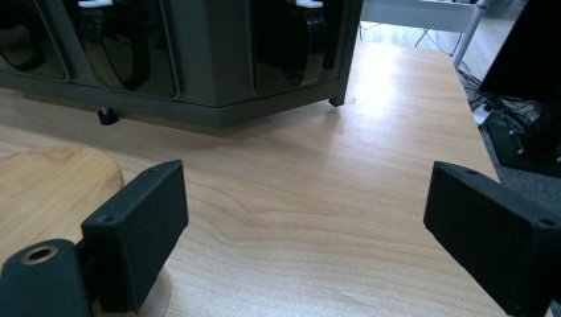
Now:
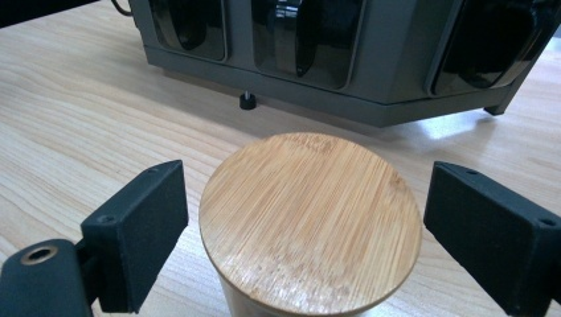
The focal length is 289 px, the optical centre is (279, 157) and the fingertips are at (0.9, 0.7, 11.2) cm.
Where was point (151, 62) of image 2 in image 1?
[3, 86]
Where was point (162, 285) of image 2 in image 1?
out of view
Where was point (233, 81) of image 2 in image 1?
[85, 98]
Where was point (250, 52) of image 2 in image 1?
[88, 69]
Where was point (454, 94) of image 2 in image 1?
[282, 92]
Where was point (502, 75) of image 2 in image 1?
[304, 72]
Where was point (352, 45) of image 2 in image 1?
[170, 56]
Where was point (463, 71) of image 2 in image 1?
[285, 69]
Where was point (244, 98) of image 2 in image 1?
[102, 114]
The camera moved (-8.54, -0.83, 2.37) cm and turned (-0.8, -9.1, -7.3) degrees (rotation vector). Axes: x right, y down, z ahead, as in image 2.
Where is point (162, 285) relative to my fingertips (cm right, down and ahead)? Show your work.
In image 1: out of view, so can't triangulate
Depth by eye ≈ 15.5 cm
Right of the camera ≈ -6.4 cm
Down from the camera ≈ 7.0 cm
Offset = (right, down, depth) - fingertips = (-6.4, 7.0, 15.5) - (0.9, 0.7, 11.2) = (-7.3, 6.3, 4.3) cm
Would the fingertips close on that exact spot? no
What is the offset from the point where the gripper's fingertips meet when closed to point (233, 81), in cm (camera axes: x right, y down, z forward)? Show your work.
In image 1: (85, 98)
Lens distortion: small
Corrected for the turn = (85, 98) rotated by (0.8, 9.1, 7.3) degrees = (153, 79)
Disparity in x = 153 - 233 = -80 px
Pixels from centre = 153 - 279 = -126 px
Depth = (focal length · move right - pixels from centre · move ahead) / disparity = (289 · (-8.54) - (-126) · 2.37) / (-80) = (-2468.06 - (-298.62)) / (-80) = -2169.44 / (-80) = 27.1 cm
Right of the camera = (x - centre x) · depth / focal length = (233 - 279) · 27.1 / 289 = -4.3 cm
Down from the camera = (y - centre y) · depth / focal length = (81 - 157) · 27.1 / 289 = -7.1 cm
Offset = (right, down, depth) - fingertips = (-4.3, -7.1, 27.1) - (0.9, 0.7, 11.2) = (-5.2, -7.8, 15.9) cm
Would the fingertips close on that exact spot? no
